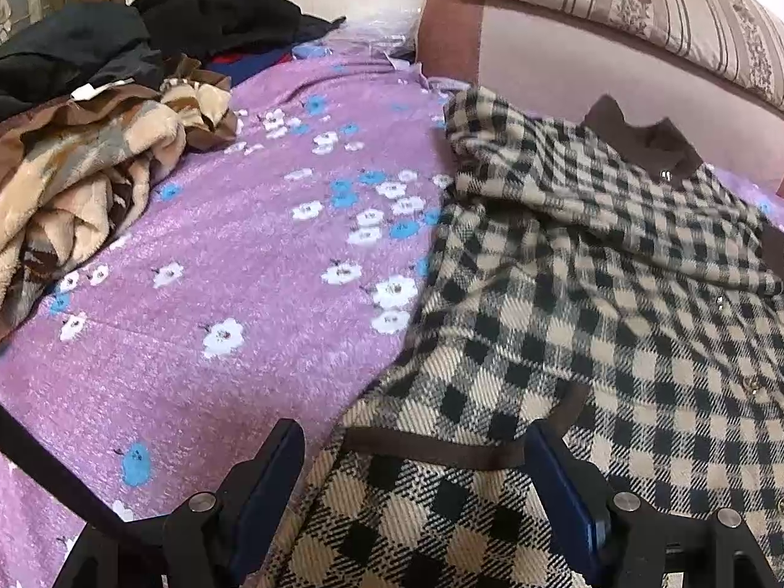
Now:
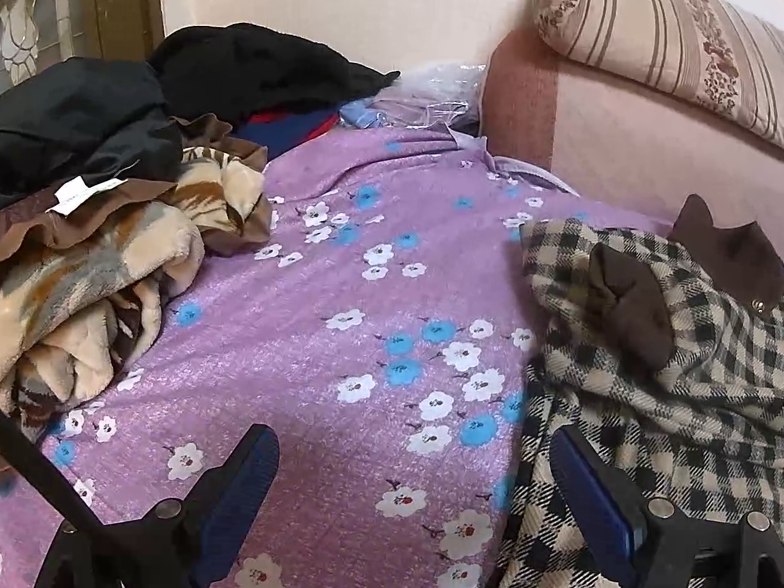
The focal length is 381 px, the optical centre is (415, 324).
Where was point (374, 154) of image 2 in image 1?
[321, 74]
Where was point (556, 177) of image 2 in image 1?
hidden
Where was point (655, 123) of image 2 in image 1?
[572, 43]
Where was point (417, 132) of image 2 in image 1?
[359, 59]
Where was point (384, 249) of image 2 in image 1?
[330, 135]
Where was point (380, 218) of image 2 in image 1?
[327, 118]
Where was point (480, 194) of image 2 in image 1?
[413, 100]
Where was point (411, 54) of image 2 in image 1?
[355, 2]
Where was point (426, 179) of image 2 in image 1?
[366, 90]
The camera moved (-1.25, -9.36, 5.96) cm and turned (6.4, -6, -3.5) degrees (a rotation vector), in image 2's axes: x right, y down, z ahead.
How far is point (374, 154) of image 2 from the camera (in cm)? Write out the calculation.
Same point in image 1: (321, 74)
Lens distortion: too large to triangulate
Depth by eye ≈ 38.8 cm
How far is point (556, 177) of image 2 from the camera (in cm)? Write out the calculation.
Same point in image 1: hidden, so can't triangulate
Depth by eye ≈ 45.5 cm
